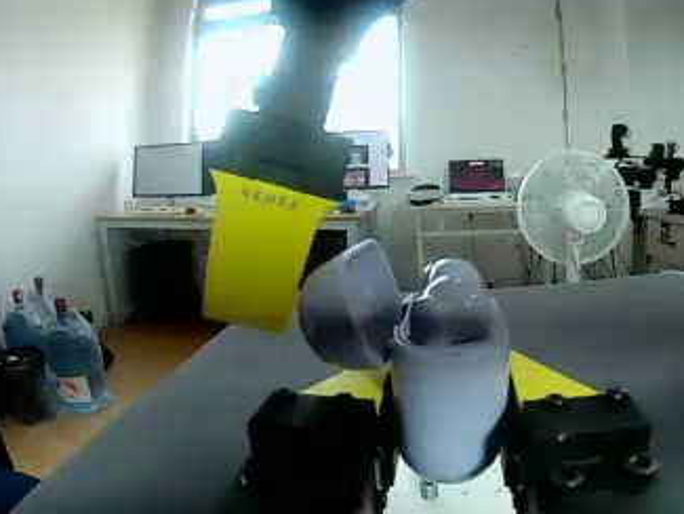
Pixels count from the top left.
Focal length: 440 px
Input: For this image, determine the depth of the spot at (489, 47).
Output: 2550 millimetres, roughly.
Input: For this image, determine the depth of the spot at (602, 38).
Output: 2288 millimetres, roughly.
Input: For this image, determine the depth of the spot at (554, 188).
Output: 1100 millimetres, roughly.
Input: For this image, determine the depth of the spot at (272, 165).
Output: 95 millimetres, roughly.
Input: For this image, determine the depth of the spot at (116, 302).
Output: 2826 millimetres, roughly.
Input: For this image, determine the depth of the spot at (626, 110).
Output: 2339 millimetres, roughly.
